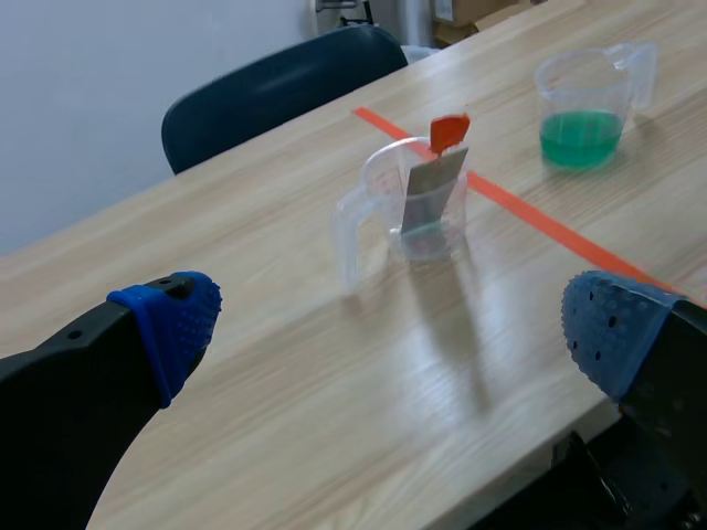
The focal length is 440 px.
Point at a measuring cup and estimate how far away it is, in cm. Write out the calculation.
Position in the image: (572, 138)
Edge pixels: (595, 49), (604, 162)
Span in the image = √((604 - 595)² + (162 - 49)²) = 113 px
Actual span ≈ 11.4 cm
Depth = focal length · actual span / span in the image = 440 · 11.4 / 113 = 44.4 cm
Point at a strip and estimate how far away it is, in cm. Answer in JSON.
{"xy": [528, 214], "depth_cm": 41.5}
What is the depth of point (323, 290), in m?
0.410
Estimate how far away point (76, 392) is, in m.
0.071
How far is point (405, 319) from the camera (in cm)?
36.3
